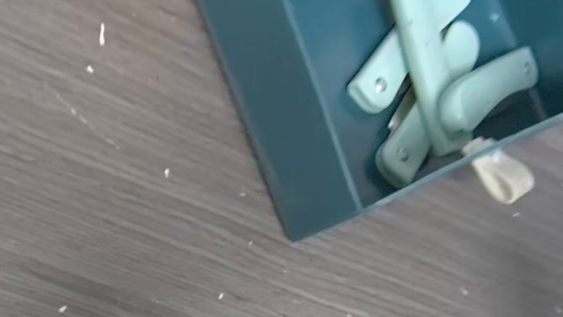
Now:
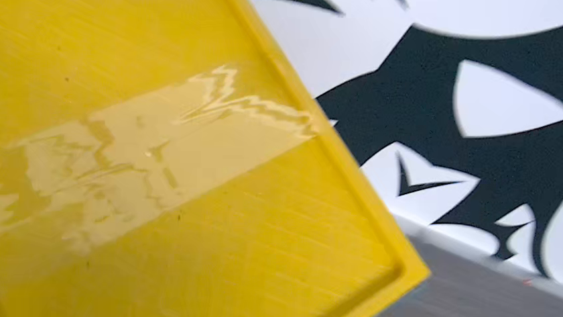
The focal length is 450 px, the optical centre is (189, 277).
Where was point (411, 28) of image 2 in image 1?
out of view
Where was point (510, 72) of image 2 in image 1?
out of view
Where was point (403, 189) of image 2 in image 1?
out of view
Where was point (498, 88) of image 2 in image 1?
out of view
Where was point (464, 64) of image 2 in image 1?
out of view
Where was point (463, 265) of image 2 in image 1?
out of view
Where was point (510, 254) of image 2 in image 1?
out of view
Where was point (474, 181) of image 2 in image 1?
out of view
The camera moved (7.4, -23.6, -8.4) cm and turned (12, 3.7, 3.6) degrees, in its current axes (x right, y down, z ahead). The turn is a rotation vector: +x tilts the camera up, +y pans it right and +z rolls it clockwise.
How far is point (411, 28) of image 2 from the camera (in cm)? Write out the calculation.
Same point in image 1: out of view, so can't triangulate
Estimated depth ≈ 36.8 cm
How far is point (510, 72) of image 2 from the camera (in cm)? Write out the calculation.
Same point in image 1: out of view, so can't triangulate
Estimated depth ≈ 38.0 cm
